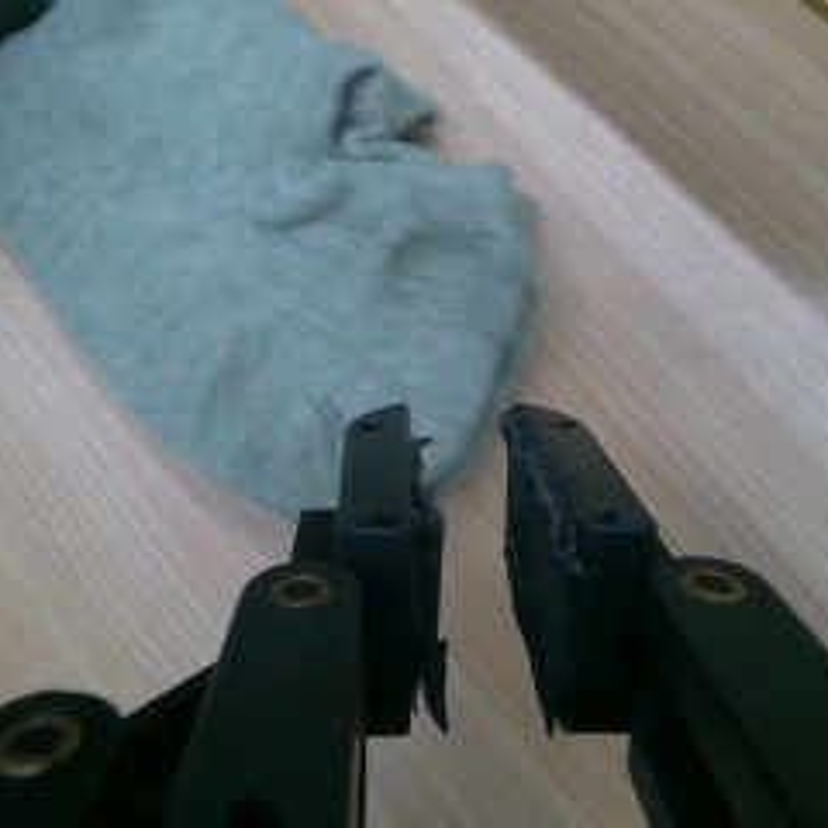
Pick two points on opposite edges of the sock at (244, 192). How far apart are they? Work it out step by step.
Real span ≈ 8.8 cm
Edge pixels: (90, 362), (369, 56)
Apparent span = √((369 - 90)² + (362 - 56)²) = 414 px
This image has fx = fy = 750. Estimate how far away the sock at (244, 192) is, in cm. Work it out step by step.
Distance from the camera = focal length × real span / apparent span = 750 × 8.8 / 414 = 15.9 cm
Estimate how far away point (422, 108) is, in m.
0.156
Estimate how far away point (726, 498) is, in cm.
13.7
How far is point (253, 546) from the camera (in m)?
0.149
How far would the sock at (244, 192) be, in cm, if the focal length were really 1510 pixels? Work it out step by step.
Distance from the camera = focal length × real span / apparent span = 1510 × 8.8 / 414 = 32.1 cm
